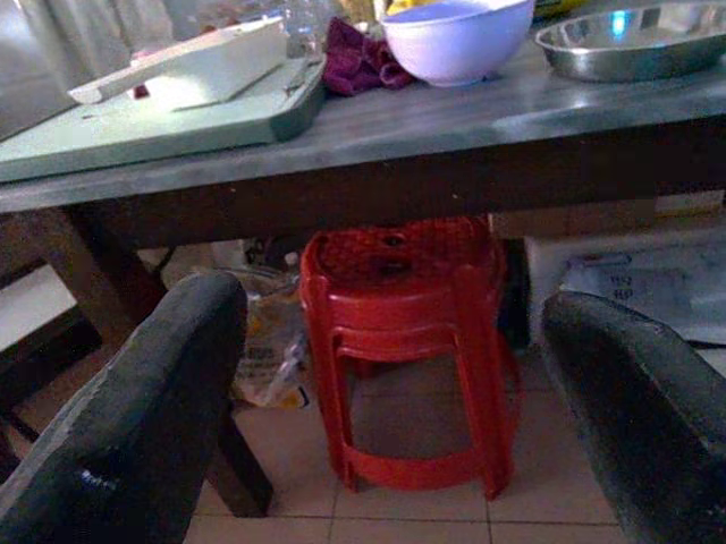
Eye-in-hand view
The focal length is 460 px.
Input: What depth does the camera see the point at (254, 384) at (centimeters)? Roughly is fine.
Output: 103 centimeters
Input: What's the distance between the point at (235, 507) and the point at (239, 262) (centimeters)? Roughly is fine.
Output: 50 centimeters
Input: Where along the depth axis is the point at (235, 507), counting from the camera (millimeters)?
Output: 851 millimeters
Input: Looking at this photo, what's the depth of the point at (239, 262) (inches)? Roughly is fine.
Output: 41 inches
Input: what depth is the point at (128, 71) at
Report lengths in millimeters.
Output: 398 millimeters
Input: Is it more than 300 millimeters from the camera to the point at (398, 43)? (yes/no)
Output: yes
